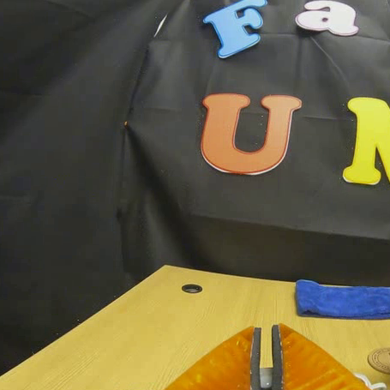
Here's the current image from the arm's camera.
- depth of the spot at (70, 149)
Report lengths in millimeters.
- Approximately 774 mm
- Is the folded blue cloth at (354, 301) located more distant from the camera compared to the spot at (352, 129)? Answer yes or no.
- No
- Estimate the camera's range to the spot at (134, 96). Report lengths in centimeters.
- Approximately 94.5 cm
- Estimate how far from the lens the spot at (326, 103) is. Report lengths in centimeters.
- Approximately 73.1 cm
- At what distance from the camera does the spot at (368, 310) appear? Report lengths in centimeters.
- Approximately 47.8 cm
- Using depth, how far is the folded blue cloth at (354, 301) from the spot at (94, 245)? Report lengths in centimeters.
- Approximately 79.0 cm
